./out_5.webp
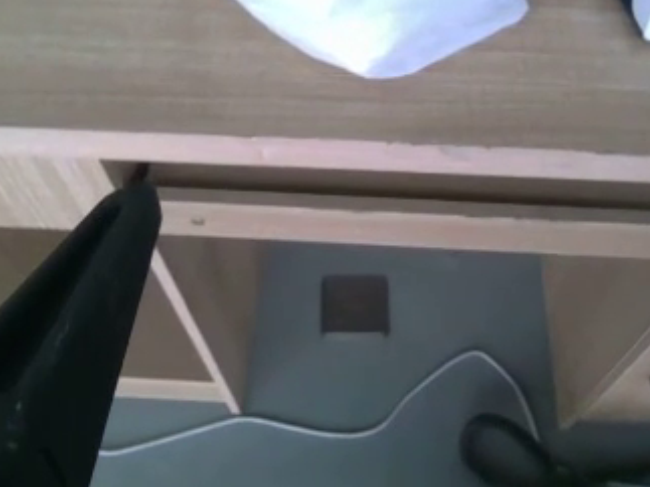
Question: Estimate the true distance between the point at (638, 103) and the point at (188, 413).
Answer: I get 32.1 inches.

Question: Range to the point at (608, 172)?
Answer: Close to 16.1 inches.

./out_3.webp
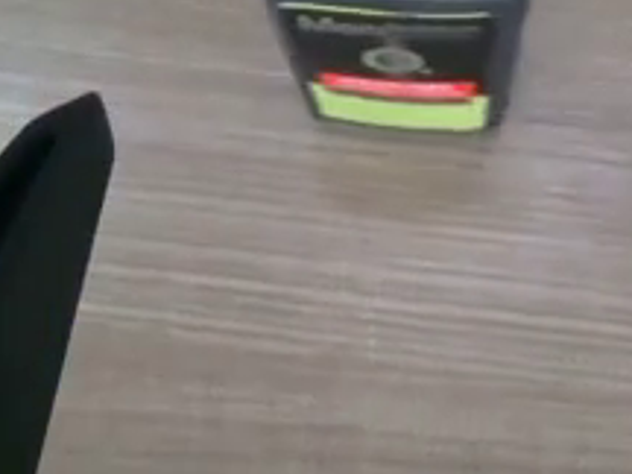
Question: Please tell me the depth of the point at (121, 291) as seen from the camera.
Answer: Approximately 11.9 inches.

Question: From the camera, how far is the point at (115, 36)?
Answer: Approximately 12.7 inches.

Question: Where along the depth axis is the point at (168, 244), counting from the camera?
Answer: Close to 11.9 inches.

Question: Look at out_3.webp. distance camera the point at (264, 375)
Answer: The camera is 11.5 inches from the point at (264, 375).

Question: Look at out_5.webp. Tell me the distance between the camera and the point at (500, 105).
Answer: Roughly 16.6 inches from the viewpoint.

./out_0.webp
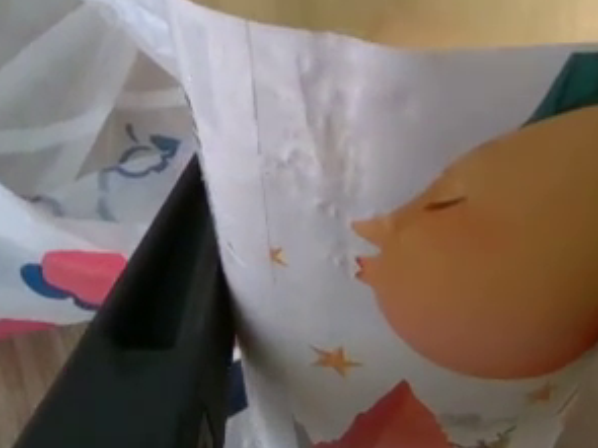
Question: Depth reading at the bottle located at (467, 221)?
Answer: It's roughly 2.6 inches from the lens.

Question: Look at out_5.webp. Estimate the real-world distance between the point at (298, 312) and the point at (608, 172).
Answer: About 29.4 inches.

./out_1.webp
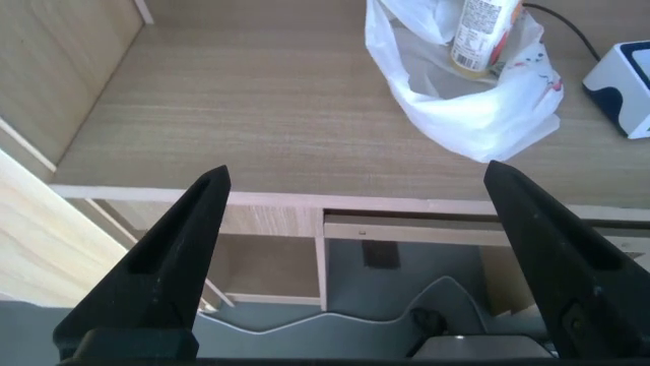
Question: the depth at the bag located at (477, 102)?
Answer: Its depth is about 12.7 inches.

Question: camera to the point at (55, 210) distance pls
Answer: About 17.6 inches.

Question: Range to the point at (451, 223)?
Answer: That's 18.1 inches.

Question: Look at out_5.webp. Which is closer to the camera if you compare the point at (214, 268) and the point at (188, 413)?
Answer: That would be the point at (214, 268).

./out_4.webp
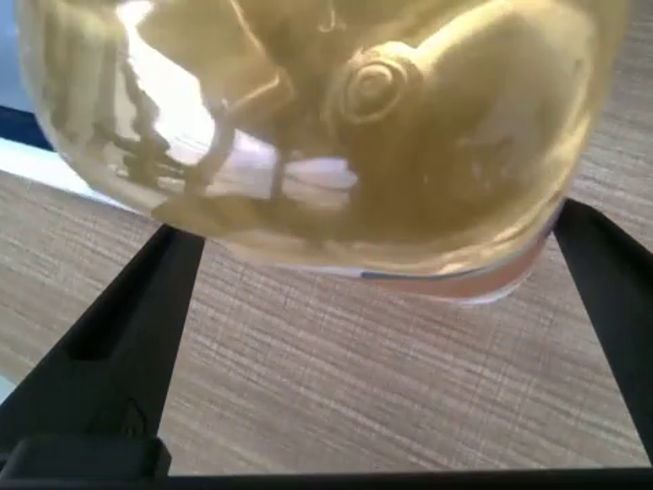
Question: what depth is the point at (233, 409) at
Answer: I'd say 7.2 inches.

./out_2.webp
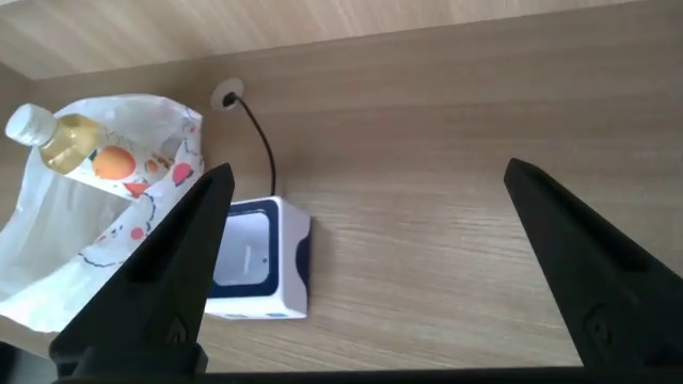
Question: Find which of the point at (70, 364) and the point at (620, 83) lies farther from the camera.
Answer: The point at (620, 83) is more distant.

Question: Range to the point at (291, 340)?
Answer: Close to 13.1 inches.

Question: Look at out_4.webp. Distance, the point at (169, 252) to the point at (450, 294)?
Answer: About 3.9 inches apart.

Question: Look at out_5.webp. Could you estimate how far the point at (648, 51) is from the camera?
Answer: Roughly 17.5 inches.

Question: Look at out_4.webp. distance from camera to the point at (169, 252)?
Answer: The camera is 3.9 inches from the point at (169, 252).

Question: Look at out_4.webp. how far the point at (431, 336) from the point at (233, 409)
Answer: About 3.4 inches apart.

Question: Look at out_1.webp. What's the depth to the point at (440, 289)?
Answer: Its depth is about 39.5 inches.

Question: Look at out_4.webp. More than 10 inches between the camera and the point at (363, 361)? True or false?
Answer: False

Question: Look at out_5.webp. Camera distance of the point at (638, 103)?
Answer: Around 16.5 inches.

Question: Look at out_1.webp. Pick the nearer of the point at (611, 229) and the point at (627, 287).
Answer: I'd say the point at (627, 287).

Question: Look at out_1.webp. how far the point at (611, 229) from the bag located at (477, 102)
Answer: Close to 12.2 inches.

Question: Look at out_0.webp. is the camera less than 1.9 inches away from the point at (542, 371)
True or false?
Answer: False

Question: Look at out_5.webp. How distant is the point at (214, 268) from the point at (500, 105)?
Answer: roughly 18.9 inches

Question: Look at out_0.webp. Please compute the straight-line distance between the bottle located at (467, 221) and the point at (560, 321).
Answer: About 1.0 inches.

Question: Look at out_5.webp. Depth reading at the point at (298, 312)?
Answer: Its depth is about 43.5 inches.

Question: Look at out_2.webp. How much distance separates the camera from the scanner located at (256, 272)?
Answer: Roughly 12.2 inches from the viewpoint.

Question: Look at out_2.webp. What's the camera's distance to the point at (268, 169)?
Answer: 17.0 inches, roughly.

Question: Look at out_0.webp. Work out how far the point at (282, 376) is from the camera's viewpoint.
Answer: Approximately 3.8 inches.

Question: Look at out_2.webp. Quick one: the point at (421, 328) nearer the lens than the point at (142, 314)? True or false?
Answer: False

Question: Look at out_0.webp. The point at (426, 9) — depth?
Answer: That's 2.1 inches.

